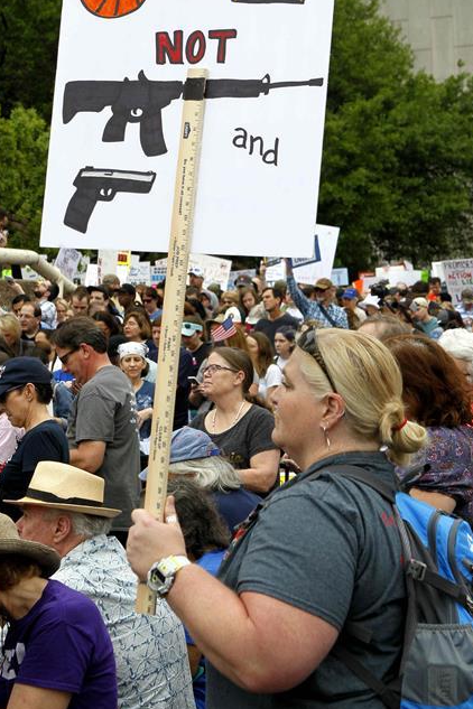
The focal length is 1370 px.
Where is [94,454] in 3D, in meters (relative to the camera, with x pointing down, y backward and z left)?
(0.47, -6.44, 0.66)

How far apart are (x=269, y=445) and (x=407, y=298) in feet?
39.1

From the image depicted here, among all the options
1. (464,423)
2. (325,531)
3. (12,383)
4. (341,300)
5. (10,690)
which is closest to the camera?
(325,531)

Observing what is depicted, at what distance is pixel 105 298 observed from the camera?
1379 cm

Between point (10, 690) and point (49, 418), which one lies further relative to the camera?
point (49, 418)

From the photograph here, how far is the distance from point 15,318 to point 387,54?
41766mm

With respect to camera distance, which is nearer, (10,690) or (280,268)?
(10,690)

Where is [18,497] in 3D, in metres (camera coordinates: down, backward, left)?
(0.66, -6.36, 1.01)

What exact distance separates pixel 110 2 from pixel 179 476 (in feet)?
6.46

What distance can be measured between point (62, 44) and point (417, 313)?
11.0 metres

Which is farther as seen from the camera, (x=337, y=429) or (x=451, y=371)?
(x=451, y=371)

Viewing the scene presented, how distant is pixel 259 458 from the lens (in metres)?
6.78

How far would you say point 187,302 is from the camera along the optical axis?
530 inches

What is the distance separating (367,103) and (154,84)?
42906 mm

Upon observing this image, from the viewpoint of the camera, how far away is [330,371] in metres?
2.91

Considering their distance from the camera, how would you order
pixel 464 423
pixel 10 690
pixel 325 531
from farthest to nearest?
pixel 464 423 → pixel 10 690 → pixel 325 531

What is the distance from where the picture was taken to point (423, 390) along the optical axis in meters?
4.28

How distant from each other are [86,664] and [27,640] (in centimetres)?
17

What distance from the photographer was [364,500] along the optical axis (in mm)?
2725

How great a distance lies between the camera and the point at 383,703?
2.67 metres

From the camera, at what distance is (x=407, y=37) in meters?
70.9

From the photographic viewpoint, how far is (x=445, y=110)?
5154cm

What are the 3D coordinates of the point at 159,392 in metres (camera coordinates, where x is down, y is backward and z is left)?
(0.09, -3.25, 0.18)
